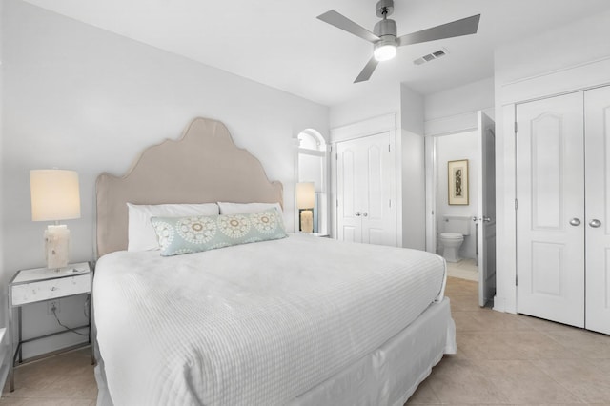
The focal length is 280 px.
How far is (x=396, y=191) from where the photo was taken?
3820 millimetres

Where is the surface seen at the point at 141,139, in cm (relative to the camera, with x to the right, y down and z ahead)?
(-156, -60, 271)

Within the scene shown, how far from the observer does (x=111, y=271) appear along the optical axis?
170 cm

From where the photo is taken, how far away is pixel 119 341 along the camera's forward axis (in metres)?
1.03

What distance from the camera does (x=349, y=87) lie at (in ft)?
12.6

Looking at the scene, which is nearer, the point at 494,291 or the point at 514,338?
the point at 514,338

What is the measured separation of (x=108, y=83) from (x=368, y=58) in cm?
253

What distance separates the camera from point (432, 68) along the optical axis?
3303mm

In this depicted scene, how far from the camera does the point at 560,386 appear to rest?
1.75 meters

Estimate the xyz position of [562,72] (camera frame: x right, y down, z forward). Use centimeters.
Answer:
(227, -115, 251)

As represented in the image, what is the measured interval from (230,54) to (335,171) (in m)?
2.32

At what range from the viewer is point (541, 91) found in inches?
103

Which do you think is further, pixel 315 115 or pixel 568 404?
pixel 315 115

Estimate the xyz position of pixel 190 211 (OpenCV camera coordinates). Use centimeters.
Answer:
(-108, 8, 267)

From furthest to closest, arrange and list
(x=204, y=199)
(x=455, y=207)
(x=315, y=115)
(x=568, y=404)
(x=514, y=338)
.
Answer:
1. (x=455, y=207)
2. (x=315, y=115)
3. (x=204, y=199)
4. (x=514, y=338)
5. (x=568, y=404)

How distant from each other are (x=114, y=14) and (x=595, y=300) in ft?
15.2

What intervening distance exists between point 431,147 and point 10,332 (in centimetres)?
474

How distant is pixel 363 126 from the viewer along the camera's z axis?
13.7 feet

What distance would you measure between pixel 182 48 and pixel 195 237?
76.3 inches

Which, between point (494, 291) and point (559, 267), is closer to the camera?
point (559, 267)

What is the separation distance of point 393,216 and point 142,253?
117 inches

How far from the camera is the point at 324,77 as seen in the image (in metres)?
3.52

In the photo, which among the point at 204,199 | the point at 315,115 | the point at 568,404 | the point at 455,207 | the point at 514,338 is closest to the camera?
the point at 568,404
